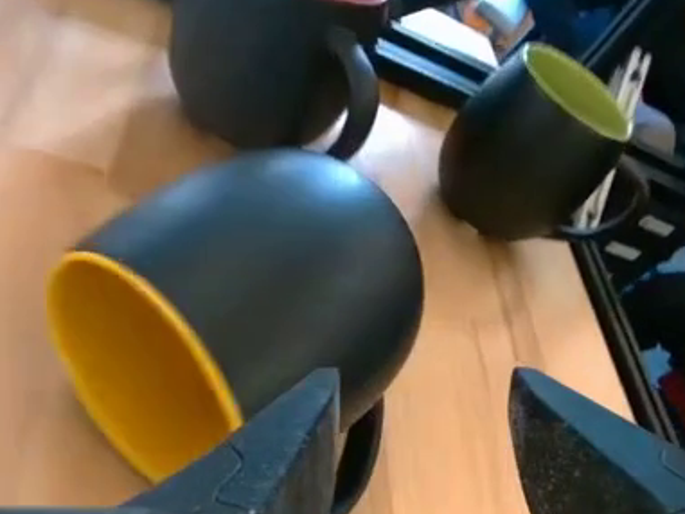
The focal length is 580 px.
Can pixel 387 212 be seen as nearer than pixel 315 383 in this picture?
No

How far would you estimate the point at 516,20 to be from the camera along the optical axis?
122.8 cm

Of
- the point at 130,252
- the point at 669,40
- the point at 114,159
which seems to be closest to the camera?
the point at 130,252

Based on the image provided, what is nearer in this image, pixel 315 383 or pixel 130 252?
pixel 315 383

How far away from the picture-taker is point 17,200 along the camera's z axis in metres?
0.26

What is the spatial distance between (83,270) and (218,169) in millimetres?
52

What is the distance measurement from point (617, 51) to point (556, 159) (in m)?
0.19

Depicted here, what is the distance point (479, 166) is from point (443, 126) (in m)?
0.12

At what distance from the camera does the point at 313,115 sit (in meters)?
0.32

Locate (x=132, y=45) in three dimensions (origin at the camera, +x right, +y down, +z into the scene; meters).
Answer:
(-0.125, -0.126, 0.359)

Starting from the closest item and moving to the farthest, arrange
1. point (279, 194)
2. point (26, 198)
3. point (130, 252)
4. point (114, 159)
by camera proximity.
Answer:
point (130, 252) → point (279, 194) → point (26, 198) → point (114, 159)

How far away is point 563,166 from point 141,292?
0.910 feet

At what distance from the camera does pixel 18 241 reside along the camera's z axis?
245mm

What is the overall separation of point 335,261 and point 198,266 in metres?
0.04

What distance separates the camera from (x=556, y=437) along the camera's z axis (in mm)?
81

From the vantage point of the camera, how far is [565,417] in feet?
0.26

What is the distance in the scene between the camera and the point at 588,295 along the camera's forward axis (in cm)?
43.6

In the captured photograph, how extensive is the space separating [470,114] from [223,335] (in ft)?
0.90

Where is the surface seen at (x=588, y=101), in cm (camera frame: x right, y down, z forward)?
(16.3, -10.3, 38.3)

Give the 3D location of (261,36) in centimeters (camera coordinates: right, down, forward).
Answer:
(-3.8, -10.4, 28.4)

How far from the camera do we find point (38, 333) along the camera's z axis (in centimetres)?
22.5

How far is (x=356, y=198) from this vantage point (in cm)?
19.2
